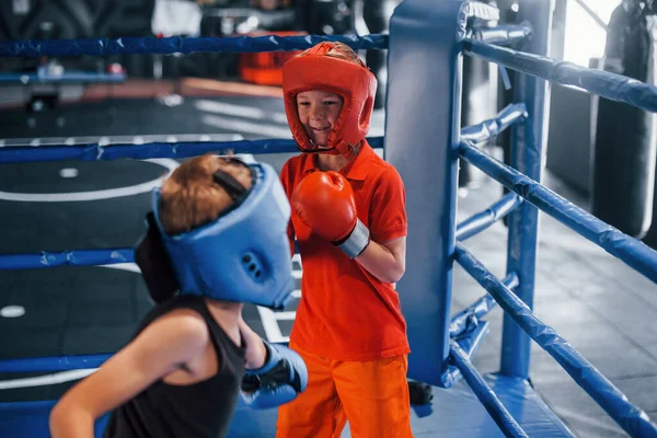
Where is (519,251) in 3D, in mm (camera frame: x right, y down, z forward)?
(592, 100, 2527)

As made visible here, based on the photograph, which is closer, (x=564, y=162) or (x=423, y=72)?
(x=423, y=72)

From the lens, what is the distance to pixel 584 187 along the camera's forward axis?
5973 mm

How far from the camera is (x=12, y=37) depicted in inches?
473

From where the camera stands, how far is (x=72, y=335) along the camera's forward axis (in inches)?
136

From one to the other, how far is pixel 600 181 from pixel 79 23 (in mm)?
9692

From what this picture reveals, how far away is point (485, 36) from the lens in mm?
2195

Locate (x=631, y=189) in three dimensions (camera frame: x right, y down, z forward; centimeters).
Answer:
(149, -14, 402)

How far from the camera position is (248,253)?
124 centimetres

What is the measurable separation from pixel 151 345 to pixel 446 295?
1.20 metres

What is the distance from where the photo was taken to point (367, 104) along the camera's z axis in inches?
70.1

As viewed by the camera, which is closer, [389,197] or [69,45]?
[389,197]

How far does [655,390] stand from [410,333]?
1.18m

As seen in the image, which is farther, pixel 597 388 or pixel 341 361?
pixel 341 361

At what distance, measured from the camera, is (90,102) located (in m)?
10.0

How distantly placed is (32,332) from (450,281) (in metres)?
2.04

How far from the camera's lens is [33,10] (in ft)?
39.0

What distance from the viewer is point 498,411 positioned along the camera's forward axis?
191 centimetres

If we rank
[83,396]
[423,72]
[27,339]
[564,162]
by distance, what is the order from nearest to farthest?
[83,396]
[423,72]
[27,339]
[564,162]

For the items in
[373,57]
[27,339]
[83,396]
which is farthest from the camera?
[373,57]

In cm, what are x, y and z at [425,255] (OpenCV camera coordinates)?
(26, 10, 223)

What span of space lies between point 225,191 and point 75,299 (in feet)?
9.44

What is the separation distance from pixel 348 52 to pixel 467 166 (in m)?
3.97
